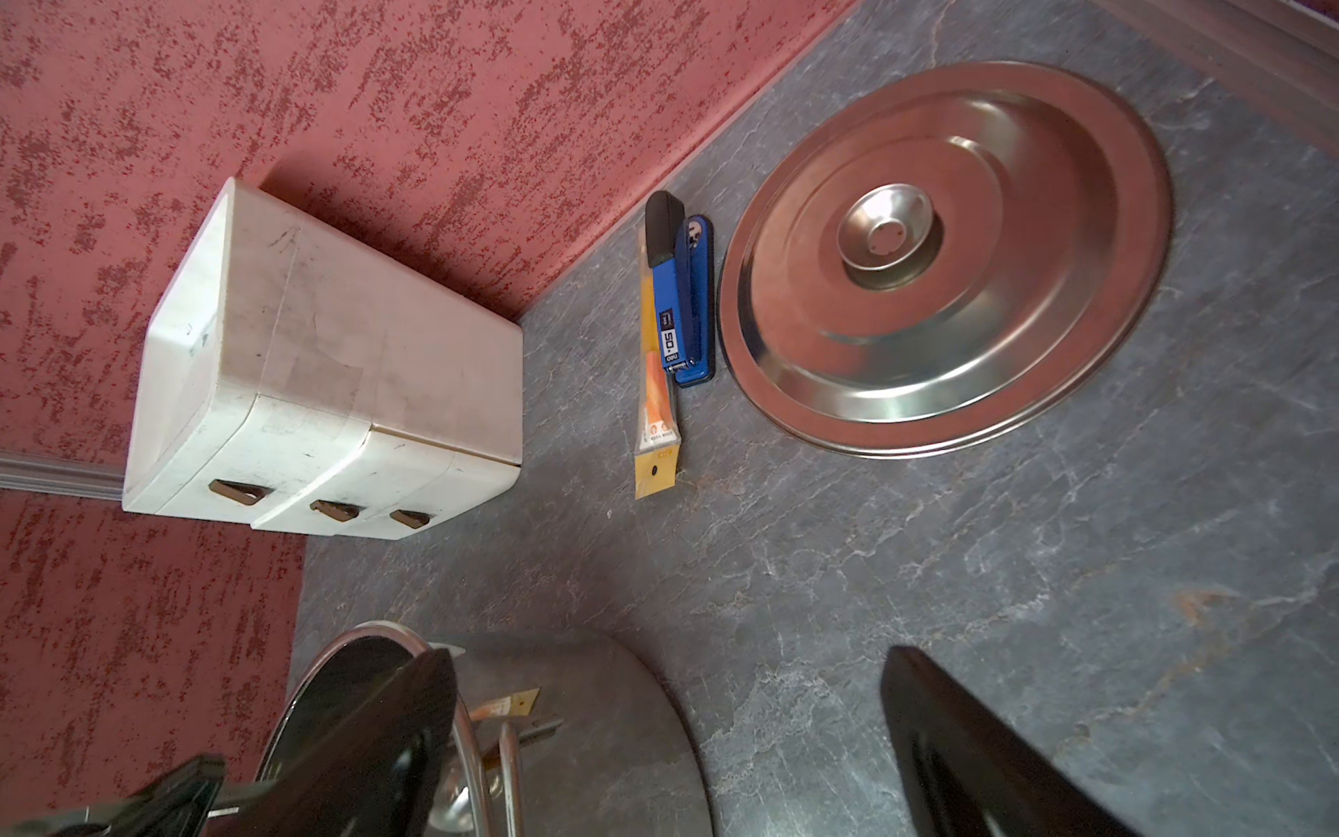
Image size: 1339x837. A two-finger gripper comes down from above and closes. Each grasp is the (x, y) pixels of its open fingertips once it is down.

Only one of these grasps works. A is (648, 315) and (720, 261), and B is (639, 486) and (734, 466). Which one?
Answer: A

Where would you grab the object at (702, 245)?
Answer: [[632, 357], [718, 324]]

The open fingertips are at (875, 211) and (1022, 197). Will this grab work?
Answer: No

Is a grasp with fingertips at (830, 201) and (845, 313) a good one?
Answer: No

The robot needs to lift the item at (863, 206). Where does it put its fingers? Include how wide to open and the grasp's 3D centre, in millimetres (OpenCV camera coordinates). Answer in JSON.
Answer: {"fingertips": [[826, 264], [961, 209]], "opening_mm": 82, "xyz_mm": [148, -103, 304]}

